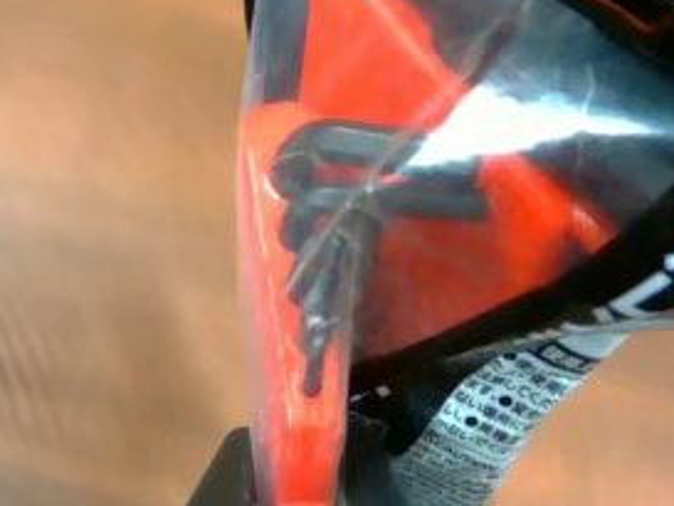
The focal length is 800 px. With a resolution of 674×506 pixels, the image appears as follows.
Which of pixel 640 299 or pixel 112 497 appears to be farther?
pixel 112 497

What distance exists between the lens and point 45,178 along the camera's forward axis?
513 millimetres

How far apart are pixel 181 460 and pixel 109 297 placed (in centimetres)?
10.8

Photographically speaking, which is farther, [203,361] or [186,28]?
[186,28]

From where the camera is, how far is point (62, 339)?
0.48m

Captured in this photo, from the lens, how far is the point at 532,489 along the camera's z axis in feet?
1.67

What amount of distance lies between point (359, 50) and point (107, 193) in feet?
1.44

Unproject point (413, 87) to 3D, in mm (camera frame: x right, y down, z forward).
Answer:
(10, -22, 106)

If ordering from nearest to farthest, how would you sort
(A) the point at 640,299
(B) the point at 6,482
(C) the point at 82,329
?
(A) the point at 640,299, (B) the point at 6,482, (C) the point at 82,329

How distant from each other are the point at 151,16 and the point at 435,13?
1.690 feet

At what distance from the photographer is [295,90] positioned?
0.355ft

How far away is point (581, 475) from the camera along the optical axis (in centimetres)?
52.0

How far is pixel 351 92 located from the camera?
0.11m

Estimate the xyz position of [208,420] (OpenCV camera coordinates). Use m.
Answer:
(-0.077, 0.099, 0.482)

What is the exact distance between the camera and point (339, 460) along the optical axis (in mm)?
83

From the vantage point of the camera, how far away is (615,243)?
0.324 ft

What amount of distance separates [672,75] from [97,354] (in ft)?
1.43

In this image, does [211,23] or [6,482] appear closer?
[6,482]

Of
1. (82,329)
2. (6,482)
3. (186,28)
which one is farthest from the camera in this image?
(186,28)

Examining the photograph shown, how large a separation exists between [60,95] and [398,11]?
481mm

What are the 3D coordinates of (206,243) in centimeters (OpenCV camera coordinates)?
(-8.6, -0.7, 52.2)

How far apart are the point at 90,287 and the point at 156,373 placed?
0.07 m

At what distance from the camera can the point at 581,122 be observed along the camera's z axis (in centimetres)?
9.9
